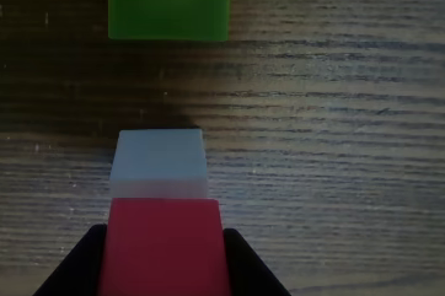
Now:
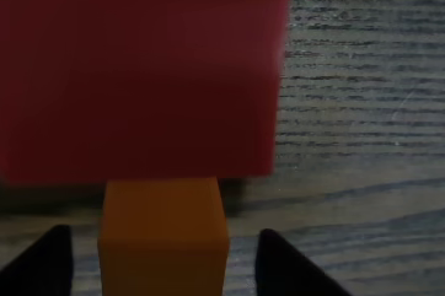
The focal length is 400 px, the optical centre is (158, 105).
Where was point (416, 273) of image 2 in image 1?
out of view
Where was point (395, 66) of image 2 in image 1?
[317, 220]
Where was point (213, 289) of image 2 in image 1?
out of view
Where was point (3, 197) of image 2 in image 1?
hidden
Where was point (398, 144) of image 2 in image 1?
[324, 263]
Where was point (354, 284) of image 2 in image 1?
out of view
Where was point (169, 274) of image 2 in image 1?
out of view
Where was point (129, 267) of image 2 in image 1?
out of view
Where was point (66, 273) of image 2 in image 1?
on the gripper
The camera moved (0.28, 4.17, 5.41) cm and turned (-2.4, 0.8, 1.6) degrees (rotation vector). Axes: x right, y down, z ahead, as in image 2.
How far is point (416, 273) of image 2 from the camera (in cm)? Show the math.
In image 1: out of view, so can't triangulate
Depth by eye ≈ 11.8 cm
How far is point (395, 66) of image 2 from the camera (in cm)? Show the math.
In image 1: (317, 220)
Lens distortion: small
Corrected for the turn = (317, 220) rotated by (2.4, -0.8, -1.6) degrees = (312, 197)
Parallax in y = 197 − 66 = 131 px
Pixels from centre = 197 − 105 = 92 px
Depth = (focal length × move down − pixels from centre × move ahead) / parallax = (400 × 4.17 − 92 × 5.41) / 131 = (1668 − 497.72) / 131 = 1170.28 / 131 = 8.9 cm
